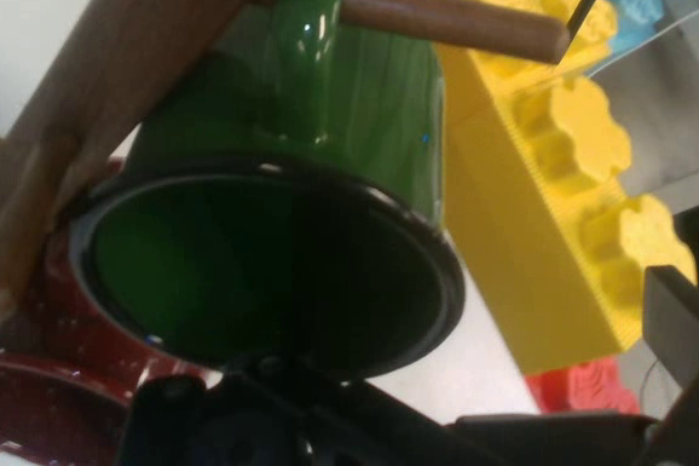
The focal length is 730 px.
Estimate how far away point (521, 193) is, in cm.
85.3
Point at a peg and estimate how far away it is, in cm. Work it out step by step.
Location: (452, 19)
Endpoints: (344, 0), (568, 42)
Span in the image = √((568 − 344)² + (42 − 0)²) = 228 px
True span ≈ 4.6 cm
Distance = focal length × true span ÷ span in the image = 730 × 4.6 ÷ 228 = 14.7 cm
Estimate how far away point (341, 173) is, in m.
0.145
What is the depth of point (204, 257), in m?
0.206
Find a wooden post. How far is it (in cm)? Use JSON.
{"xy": [145, 44], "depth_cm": 15.7}
